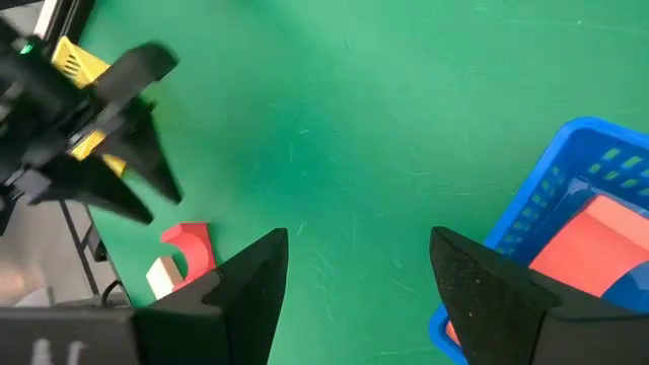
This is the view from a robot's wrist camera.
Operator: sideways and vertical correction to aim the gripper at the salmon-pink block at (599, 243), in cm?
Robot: right: 10.7 centimetres, down: 1.7 centimetres
